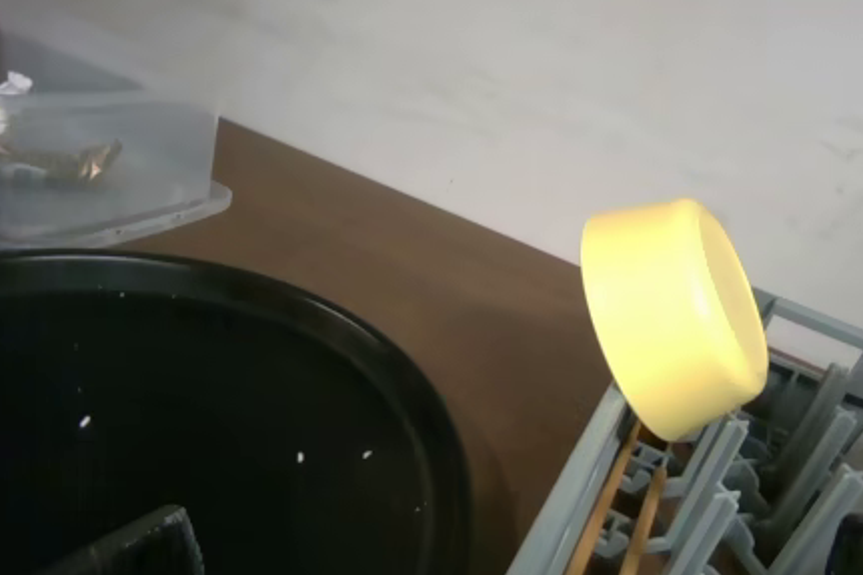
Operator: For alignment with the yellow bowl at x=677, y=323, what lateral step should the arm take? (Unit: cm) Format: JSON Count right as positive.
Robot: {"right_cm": 6.0}
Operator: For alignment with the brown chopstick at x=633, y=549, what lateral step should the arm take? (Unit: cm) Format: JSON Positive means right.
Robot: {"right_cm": 6.1}
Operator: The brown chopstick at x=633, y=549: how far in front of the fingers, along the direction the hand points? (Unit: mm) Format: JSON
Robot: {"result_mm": 164}
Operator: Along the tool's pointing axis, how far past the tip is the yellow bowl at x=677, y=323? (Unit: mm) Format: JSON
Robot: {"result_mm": 135}
